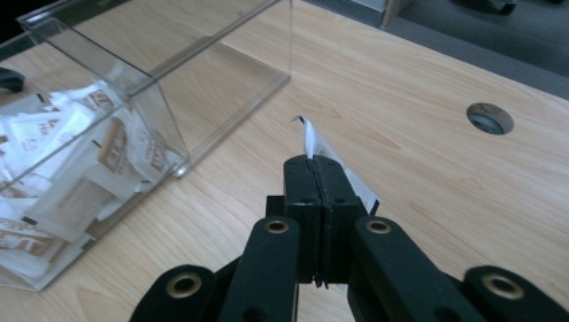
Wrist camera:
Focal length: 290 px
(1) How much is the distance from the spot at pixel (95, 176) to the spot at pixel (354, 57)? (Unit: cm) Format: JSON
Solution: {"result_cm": 33}
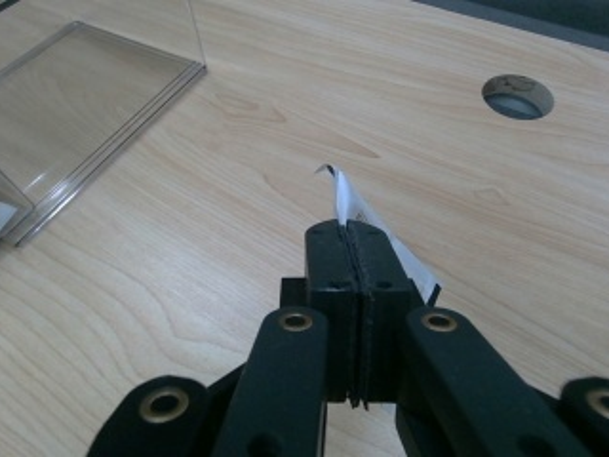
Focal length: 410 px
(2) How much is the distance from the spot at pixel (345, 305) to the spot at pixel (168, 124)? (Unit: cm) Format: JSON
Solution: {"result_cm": 26}
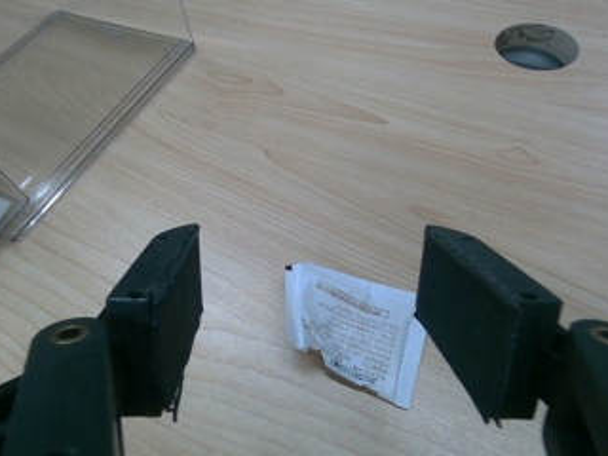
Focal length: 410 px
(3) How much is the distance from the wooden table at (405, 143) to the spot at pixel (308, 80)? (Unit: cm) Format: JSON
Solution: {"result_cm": 8}
